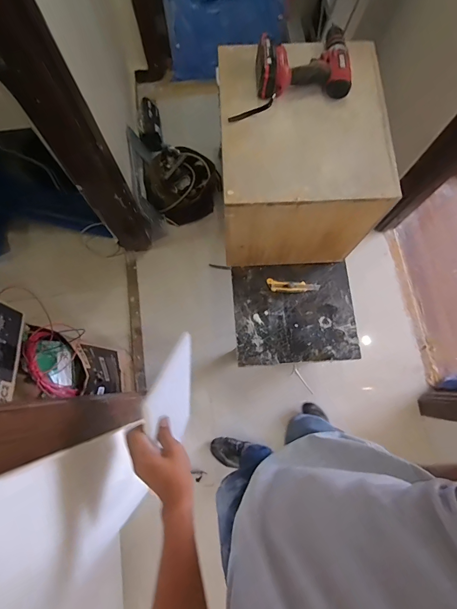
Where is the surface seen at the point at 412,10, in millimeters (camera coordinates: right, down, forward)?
(603, -965, 1069)

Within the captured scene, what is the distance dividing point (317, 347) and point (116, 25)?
1730mm

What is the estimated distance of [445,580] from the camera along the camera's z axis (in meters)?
0.196

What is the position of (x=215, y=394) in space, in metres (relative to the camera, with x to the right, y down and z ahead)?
(-0.058, 0.410, 1.475)

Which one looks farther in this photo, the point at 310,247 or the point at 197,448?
the point at 197,448

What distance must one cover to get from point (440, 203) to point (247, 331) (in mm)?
1396

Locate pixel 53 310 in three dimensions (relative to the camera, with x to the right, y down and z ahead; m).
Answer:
(-0.992, 0.033, 1.843)

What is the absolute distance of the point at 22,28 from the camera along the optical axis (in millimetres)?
623

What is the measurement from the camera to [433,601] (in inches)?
7.59

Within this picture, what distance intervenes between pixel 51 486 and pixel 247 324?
689mm

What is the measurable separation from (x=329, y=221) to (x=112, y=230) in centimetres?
93.5

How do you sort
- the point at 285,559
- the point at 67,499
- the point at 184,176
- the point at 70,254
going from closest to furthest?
the point at 285,559 → the point at 67,499 → the point at 184,176 → the point at 70,254

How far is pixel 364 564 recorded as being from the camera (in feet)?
0.813

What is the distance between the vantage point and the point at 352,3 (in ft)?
3.941

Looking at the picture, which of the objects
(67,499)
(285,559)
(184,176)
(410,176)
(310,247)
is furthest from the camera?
(184,176)

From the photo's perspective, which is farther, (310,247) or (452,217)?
(452,217)

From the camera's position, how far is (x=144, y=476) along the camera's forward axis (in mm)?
514

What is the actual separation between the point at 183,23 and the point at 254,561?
2.566 m

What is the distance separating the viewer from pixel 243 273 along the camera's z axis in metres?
1.123

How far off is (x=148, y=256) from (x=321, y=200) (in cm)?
107.4

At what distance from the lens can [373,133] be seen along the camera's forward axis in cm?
77.7

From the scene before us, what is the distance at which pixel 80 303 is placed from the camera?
193.2 centimetres

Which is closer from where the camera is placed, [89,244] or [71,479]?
[71,479]
